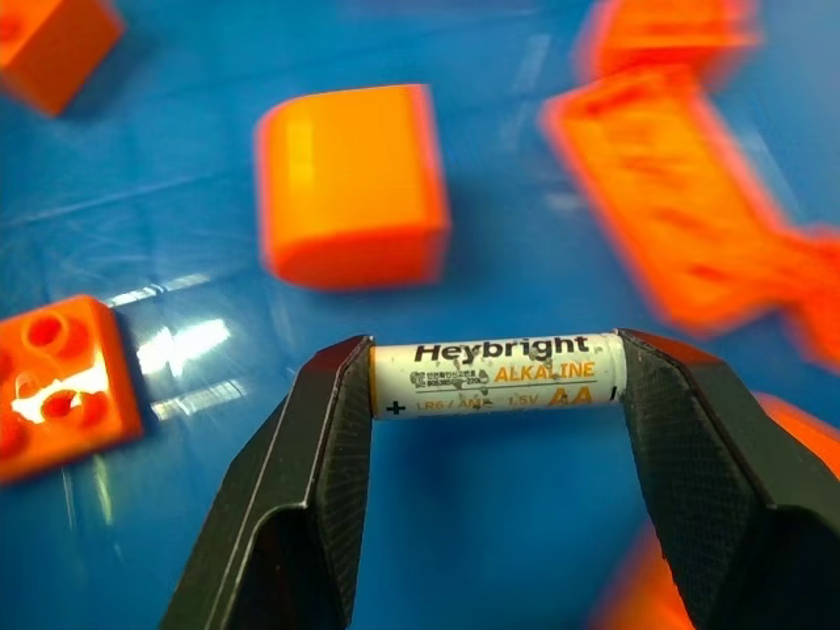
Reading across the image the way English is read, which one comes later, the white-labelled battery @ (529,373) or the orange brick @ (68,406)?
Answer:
the white-labelled battery
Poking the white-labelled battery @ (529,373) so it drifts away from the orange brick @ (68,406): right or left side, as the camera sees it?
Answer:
left
